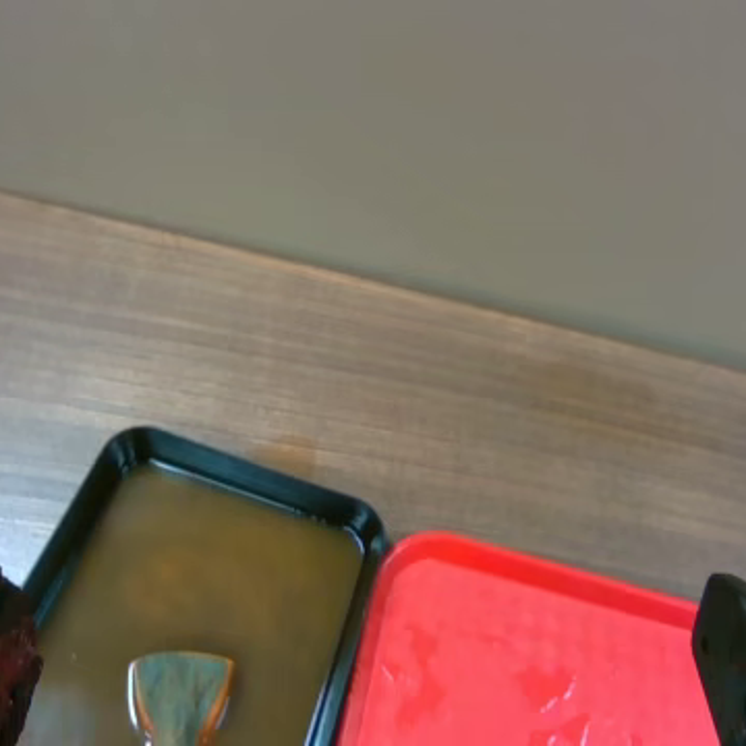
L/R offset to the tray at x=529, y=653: right: 11 centimeters
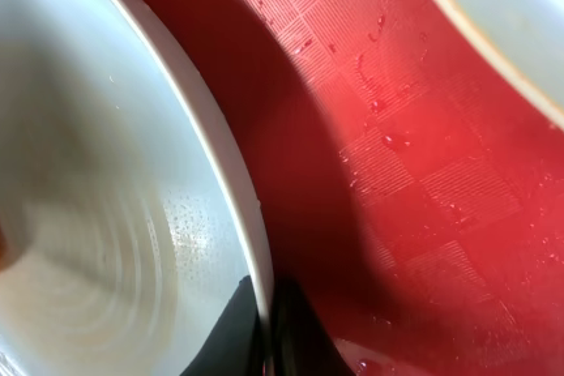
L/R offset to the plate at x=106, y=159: left: 4 centimeters
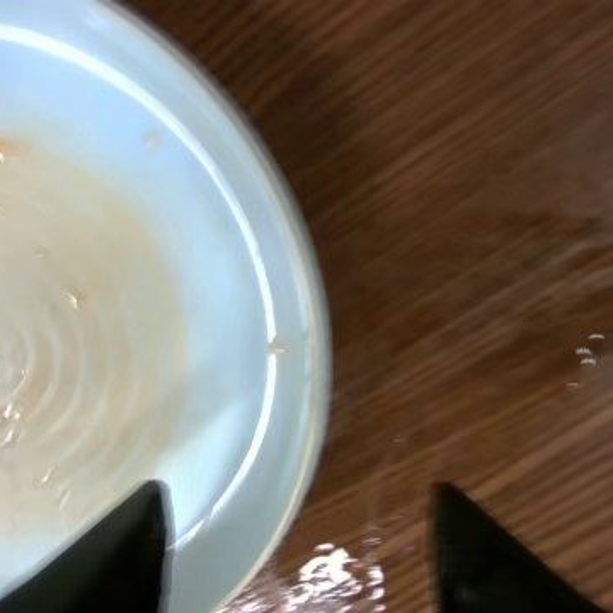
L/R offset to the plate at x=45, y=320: left: 7 centimeters
